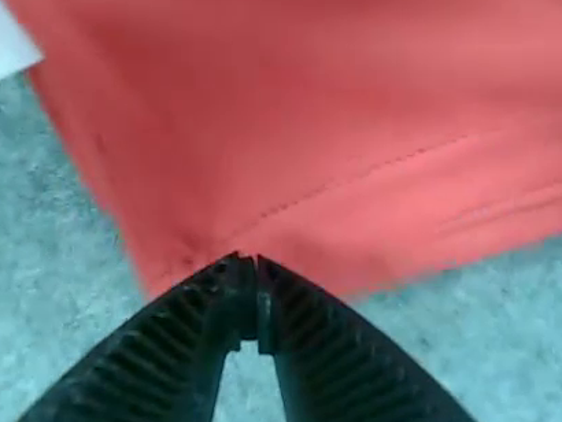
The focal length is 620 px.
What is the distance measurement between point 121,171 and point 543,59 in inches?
4.15

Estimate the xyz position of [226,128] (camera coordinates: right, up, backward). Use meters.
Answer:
(-0.013, 0.020, -0.151)

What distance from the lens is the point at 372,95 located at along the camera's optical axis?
5.87 inches

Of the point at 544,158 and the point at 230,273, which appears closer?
the point at 230,273

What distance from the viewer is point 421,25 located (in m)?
0.144

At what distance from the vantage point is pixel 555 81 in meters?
0.149

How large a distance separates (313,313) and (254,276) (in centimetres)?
1.8

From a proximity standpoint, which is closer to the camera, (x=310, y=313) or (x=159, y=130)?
(x=310, y=313)

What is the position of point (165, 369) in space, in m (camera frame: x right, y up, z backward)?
(-0.018, -0.025, -0.100)

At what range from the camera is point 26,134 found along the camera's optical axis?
15.4 centimetres

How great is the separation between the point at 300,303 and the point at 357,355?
18 mm

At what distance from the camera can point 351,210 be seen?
156 mm

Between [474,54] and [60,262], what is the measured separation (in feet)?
0.382

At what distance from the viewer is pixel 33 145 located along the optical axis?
15.5cm

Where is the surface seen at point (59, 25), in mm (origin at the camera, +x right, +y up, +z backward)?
(-50, 42, -142)

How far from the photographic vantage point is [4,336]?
0.558 feet

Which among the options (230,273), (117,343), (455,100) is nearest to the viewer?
(117,343)

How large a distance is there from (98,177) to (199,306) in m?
0.055

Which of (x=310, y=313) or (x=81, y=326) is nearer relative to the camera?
(x=310, y=313)

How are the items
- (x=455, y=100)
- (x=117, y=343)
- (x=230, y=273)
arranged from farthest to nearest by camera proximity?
(x=455, y=100) → (x=230, y=273) → (x=117, y=343)

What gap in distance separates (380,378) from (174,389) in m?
0.032

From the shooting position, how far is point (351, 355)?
0.104 metres

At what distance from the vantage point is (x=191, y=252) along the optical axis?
160 millimetres
